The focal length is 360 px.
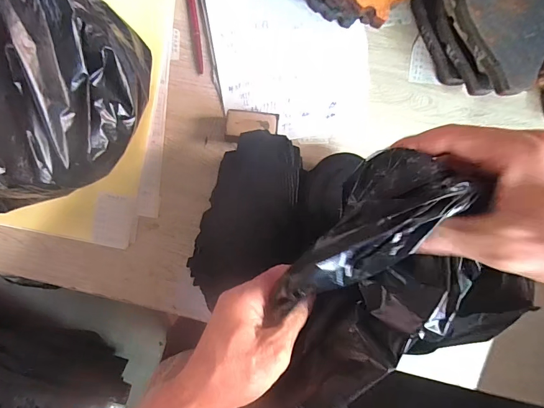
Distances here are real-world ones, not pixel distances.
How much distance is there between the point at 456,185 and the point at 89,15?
351 mm

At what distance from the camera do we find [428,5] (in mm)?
517

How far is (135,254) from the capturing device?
0.465 m

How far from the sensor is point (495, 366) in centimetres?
49.5

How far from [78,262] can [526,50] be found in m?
0.585

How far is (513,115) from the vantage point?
55.1 centimetres

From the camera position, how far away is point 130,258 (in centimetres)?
46.3

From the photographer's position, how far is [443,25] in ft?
1.645

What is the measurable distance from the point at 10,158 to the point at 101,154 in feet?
0.291

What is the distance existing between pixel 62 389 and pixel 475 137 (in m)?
1.100

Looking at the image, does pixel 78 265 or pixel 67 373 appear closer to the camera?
pixel 78 265

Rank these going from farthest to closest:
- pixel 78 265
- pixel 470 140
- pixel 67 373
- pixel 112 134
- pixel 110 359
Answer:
pixel 110 359, pixel 67 373, pixel 78 265, pixel 112 134, pixel 470 140

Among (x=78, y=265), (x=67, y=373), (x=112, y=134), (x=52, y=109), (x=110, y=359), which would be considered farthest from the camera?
(x=110, y=359)

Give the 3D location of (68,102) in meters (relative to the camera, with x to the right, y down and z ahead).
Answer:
(-0.200, -0.099, 0.336)

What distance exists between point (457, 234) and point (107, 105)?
32.8 cm

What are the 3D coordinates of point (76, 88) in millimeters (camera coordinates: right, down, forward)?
(-190, -111, 336)

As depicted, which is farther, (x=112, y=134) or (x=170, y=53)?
(x=170, y=53)

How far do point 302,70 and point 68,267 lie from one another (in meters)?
0.414

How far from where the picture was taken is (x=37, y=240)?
44.3 centimetres

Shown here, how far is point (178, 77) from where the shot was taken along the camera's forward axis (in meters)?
0.496

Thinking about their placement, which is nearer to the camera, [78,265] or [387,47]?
[78,265]

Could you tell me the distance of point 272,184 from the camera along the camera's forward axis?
398 mm

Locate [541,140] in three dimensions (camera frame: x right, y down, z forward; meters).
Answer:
(0.137, -0.031, 0.212)
